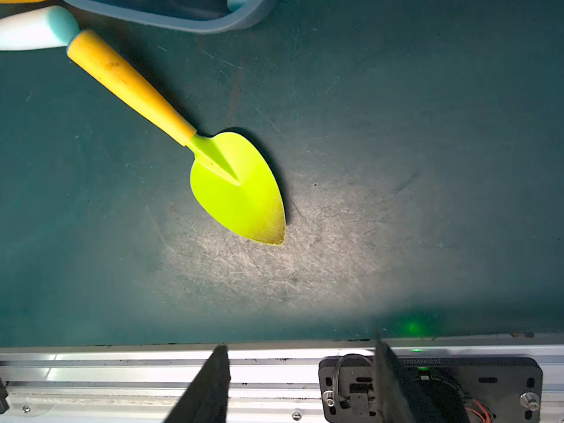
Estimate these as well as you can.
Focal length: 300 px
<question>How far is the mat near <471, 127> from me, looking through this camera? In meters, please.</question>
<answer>0.224 meters</answer>
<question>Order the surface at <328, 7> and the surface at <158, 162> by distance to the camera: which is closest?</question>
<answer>the surface at <328, 7></answer>
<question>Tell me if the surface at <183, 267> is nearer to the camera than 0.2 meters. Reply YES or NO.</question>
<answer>NO</answer>
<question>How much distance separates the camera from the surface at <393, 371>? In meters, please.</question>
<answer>0.088 meters</answer>
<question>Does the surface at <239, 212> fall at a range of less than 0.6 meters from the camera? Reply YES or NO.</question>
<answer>YES</answer>
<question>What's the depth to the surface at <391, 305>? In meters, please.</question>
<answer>0.283 meters</answer>
